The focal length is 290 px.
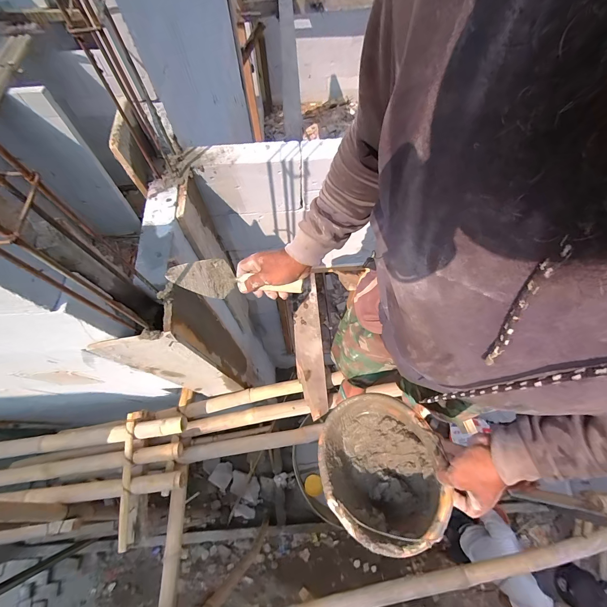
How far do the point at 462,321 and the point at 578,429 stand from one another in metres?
0.24

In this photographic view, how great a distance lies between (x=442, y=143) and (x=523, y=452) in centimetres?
41.4

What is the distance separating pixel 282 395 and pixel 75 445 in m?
0.84

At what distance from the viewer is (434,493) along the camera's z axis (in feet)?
1.88

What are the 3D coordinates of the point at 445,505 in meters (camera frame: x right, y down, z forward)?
(0.234, 0.332, 0.480)

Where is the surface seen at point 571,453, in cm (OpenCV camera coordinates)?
(32.5, 18.1, 35.3)

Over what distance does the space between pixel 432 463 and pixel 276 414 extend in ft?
2.69

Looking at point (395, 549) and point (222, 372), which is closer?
point (395, 549)

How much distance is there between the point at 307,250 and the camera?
505mm

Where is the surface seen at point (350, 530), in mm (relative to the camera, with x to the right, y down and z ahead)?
(84, 404, 519)

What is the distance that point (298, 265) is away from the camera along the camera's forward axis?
524 mm

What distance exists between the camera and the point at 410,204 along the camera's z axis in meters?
0.24

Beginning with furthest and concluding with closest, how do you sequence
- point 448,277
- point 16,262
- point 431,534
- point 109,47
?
point 109,47, point 431,534, point 16,262, point 448,277

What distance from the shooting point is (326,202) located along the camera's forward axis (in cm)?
47.0

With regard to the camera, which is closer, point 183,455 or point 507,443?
point 507,443

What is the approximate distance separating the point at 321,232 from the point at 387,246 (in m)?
0.18

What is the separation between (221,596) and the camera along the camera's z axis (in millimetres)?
1426

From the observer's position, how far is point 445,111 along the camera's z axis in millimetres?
183

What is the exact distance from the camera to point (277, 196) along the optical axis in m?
0.93

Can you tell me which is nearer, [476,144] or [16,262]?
[476,144]

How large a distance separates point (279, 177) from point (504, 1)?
76.0 centimetres

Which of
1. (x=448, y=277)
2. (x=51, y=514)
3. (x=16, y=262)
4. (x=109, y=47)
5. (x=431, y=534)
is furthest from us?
(x=51, y=514)

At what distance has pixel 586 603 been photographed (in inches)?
53.25
